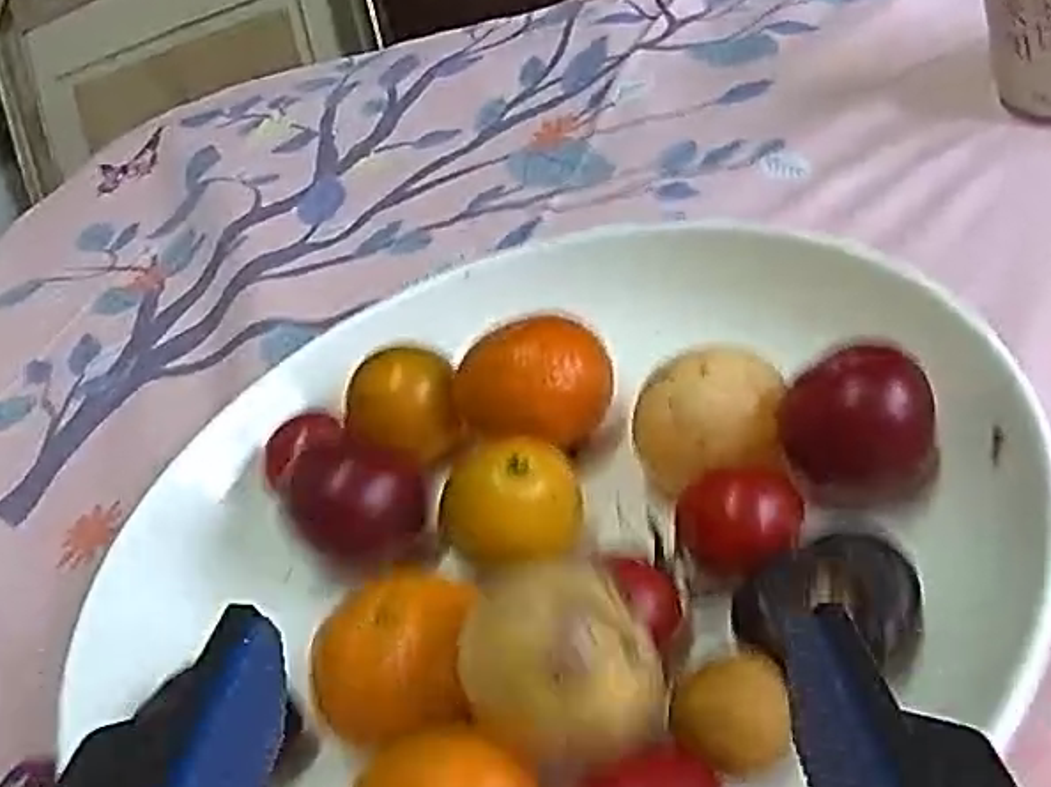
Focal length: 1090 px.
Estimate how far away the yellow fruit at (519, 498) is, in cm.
27.4
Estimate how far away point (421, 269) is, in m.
0.458
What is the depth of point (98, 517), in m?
0.384
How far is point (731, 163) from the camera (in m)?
0.438
